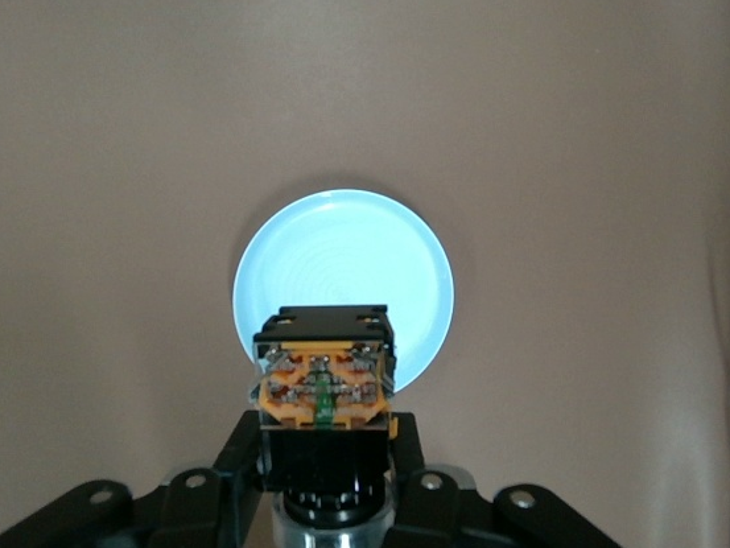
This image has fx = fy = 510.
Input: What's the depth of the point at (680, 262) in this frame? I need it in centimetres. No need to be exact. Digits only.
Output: 49
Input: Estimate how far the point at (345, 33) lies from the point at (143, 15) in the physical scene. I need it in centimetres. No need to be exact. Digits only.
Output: 16
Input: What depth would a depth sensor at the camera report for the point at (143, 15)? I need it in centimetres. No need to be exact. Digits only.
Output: 38
